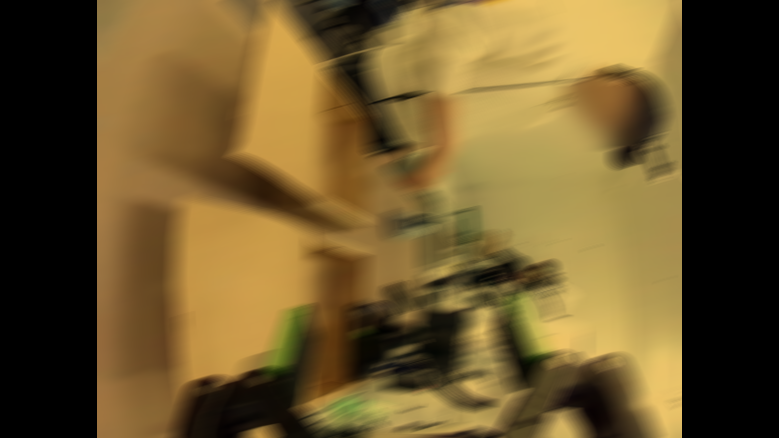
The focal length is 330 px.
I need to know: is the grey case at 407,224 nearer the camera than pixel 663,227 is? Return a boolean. true
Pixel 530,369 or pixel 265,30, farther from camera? pixel 265,30
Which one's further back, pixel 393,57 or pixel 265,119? pixel 393,57
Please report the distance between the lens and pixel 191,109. about 34.1 centimetres
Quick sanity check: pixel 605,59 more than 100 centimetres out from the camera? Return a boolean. true
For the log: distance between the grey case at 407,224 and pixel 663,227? about 278.5 centimetres
